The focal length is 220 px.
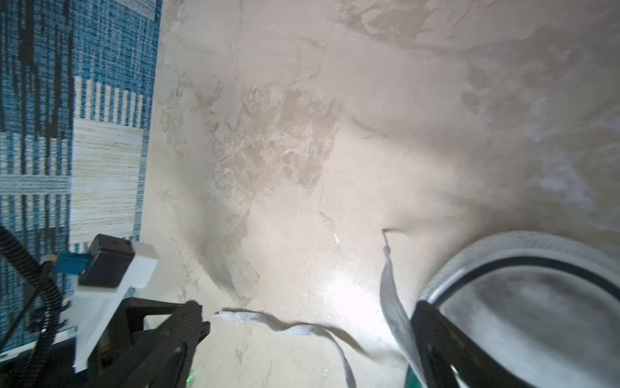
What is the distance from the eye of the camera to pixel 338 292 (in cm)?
19.3

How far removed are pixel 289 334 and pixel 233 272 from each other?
104mm

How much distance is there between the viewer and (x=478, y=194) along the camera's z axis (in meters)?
0.133

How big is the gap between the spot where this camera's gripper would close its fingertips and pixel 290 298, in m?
0.144

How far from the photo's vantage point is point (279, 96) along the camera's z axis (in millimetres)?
229

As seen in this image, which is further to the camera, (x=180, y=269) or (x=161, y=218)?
(x=161, y=218)

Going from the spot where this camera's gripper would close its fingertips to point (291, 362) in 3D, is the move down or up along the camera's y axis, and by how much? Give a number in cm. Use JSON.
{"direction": "down", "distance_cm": 11.7}

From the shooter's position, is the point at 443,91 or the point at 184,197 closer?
the point at 443,91

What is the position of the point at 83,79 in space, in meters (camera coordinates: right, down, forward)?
(-0.412, -0.194, 0.402)

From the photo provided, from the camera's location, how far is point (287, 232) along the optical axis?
0.226m

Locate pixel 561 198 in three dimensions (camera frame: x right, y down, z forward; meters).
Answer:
(0.132, 0.004, 0.113)

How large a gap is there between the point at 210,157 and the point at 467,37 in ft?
0.976

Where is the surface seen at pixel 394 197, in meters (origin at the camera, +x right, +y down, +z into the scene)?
(0.065, 0.004, 0.162)

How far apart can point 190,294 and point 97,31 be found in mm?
471

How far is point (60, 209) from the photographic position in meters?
0.436

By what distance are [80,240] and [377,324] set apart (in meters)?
0.627

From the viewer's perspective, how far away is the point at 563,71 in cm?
11.1

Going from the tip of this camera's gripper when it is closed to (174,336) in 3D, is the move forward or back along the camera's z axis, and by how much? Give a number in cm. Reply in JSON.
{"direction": "back", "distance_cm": 1.8}

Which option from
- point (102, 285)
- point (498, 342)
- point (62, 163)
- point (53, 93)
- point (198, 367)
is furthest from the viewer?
point (62, 163)

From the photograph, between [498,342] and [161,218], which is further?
[161,218]

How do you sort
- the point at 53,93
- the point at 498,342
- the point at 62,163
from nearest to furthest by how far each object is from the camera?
the point at 498,342 < the point at 53,93 < the point at 62,163

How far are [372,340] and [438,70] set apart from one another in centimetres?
19.2

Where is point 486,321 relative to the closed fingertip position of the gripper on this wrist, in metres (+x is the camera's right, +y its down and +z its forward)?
(0.083, 0.005, 0.005)

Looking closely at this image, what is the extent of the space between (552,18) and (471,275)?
131mm

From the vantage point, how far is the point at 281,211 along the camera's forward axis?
0.758 ft

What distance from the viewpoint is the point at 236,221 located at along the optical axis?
27.8 cm

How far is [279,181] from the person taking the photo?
23.1cm
